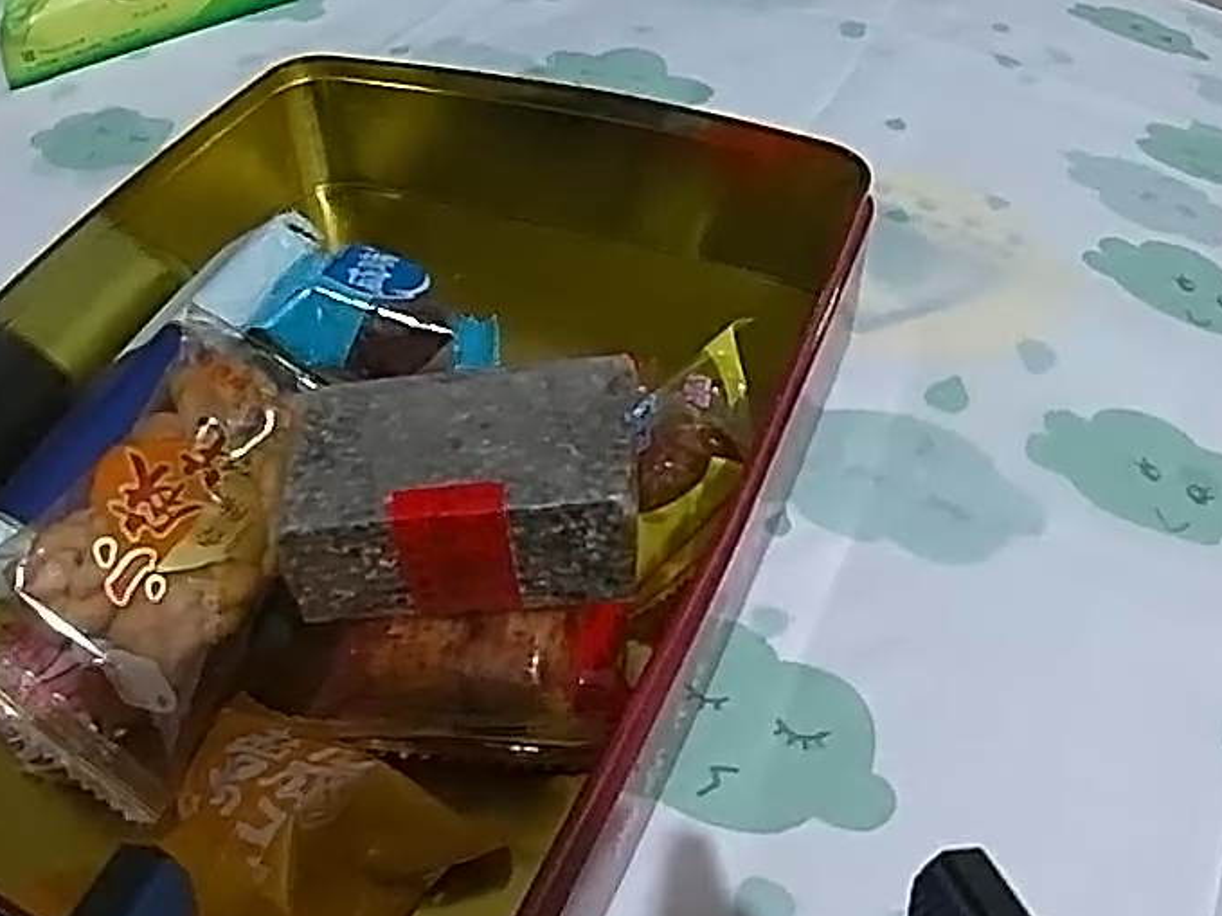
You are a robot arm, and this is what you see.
Operator: If someone dragged the orange packet at <317, 841> to the gold tin box at <569, 157>, would that drag bring the object closer to the camera or farther from it?
A. farther
B. closer
Robot: A. farther
Operator: The red label at <463, 506> needs to end up where the small blue packet at <362, 301> is; how far left/right, up/down and forward/back should it go by the camera's axes?
A. 25 millimeters right, 44 millimeters up, 50 millimeters forward
B. 25 millimeters right, 44 millimeters down, 50 millimeters forward
C. 25 millimeters left, 44 millimeters down, 50 millimeters forward
D. 25 millimeters left, 44 millimeters up, 50 millimeters forward
Robot: D. 25 millimeters left, 44 millimeters up, 50 millimeters forward
Operator: which direction does the orange packet at <317, 841> have to move sideways to be centered in the pic?
A. left
B. right
Robot: B. right
